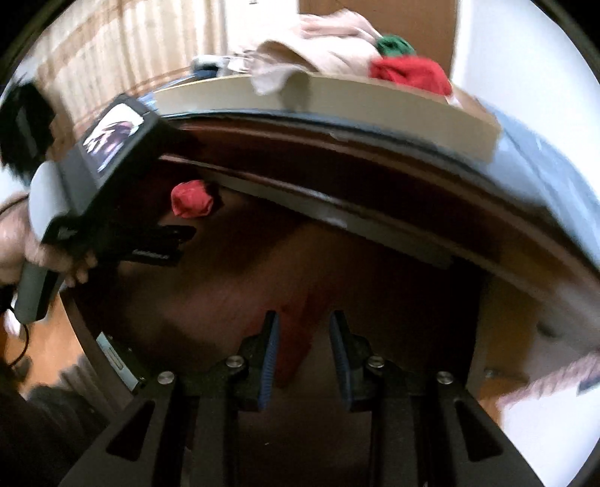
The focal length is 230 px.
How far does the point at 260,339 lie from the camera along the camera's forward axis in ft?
0.308

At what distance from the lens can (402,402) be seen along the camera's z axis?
54 mm

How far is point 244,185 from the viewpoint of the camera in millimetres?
204

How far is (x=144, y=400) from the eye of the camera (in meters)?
0.051

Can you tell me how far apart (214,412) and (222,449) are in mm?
14

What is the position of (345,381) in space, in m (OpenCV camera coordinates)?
(0.015, 0.044, 0.072)

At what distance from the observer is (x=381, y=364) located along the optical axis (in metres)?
0.074

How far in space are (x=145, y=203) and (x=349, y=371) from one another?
24.3 centimetres

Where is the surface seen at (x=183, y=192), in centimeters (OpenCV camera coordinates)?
(-11.5, -6.3, 19.8)

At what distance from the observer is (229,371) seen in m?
0.072

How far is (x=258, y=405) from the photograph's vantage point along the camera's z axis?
63 millimetres

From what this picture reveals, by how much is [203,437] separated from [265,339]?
54 mm

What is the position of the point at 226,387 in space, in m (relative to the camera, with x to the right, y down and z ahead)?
(-0.025, 0.042, 0.064)

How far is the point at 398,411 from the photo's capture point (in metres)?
0.051

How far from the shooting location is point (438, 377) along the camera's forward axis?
0.062m
